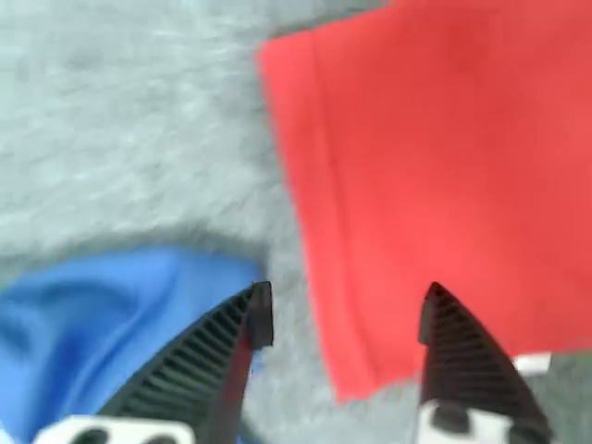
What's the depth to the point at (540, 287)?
~176 mm
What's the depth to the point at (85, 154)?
~180 mm
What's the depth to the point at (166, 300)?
~164 mm
